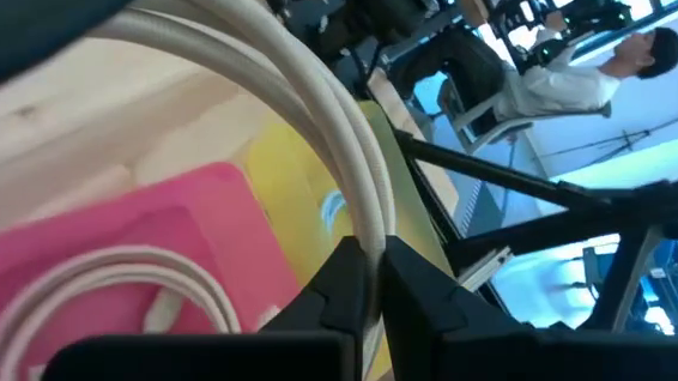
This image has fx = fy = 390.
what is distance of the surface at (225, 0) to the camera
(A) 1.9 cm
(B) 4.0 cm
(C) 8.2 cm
C
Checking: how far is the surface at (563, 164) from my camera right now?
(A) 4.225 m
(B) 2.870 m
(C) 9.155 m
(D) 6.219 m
A
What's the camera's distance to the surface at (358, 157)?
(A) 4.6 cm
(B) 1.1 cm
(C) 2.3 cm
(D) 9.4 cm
D
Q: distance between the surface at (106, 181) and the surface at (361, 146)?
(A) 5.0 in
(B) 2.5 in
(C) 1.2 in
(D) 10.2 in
D
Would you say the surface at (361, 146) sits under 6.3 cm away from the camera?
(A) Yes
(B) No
B
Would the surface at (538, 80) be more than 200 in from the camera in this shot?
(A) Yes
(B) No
B
